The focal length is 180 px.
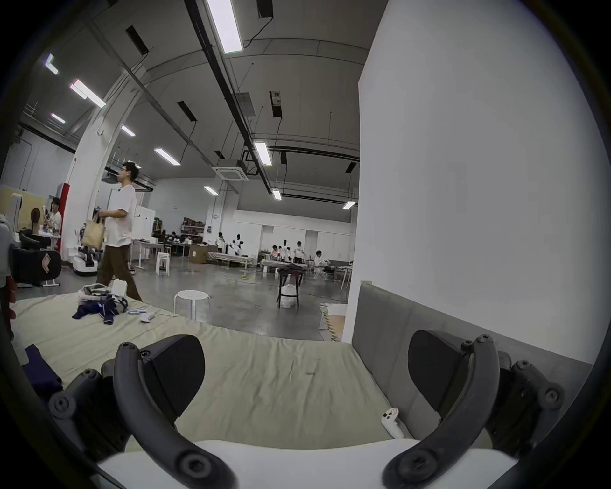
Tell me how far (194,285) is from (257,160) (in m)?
4.167

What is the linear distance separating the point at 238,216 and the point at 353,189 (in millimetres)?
6505

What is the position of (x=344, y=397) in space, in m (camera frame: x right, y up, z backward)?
(0.141, -0.551, -0.492)

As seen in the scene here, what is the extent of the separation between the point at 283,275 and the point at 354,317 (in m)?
1.986

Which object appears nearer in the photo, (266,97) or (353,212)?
(266,97)

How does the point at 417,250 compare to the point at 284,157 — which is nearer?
the point at 417,250

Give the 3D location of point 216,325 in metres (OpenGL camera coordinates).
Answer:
(-1.091, -0.990, -1.914)

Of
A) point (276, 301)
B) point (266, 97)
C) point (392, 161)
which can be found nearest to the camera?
point (392, 161)

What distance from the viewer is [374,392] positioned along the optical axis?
20.24 inches

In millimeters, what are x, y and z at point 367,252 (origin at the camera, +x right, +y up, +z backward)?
(415, -54, -1174)

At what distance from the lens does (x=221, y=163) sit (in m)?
5.166

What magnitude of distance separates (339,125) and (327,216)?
427.1cm

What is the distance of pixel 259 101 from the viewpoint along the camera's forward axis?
442.3 centimetres

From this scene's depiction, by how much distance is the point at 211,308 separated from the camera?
7.934 feet

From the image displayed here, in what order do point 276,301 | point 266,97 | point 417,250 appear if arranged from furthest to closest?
point 266,97 > point 276,301 > point 417,250

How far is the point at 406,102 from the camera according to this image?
0.651m

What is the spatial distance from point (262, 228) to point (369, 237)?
7.639 meters

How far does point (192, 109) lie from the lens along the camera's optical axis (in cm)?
438.6

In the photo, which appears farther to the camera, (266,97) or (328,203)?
(328,203)

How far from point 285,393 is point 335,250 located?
798.1 centimetres

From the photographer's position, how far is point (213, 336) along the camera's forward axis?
805 mm

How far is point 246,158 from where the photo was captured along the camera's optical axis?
537.2cm

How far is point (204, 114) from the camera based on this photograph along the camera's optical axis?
15.583ft
